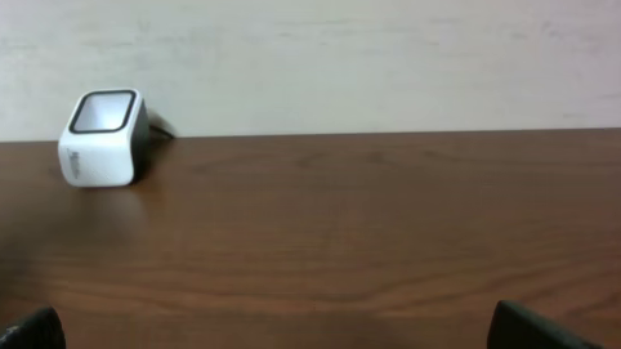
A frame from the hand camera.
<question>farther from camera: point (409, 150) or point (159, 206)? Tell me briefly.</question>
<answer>That would be point (409, 150).</answer>
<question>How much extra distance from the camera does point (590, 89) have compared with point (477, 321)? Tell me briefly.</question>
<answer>By about 0.280 metres.</answer>
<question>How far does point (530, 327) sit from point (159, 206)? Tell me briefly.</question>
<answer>Somewhere around 0.407 metres.</answer>
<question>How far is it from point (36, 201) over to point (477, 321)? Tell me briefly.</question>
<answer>My estimate is 0.460 metres.</answer>
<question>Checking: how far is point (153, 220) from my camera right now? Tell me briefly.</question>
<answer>0.413 metres or so.</answer>
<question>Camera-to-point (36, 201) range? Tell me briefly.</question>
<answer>Maybe 0.447 metres.</answer>
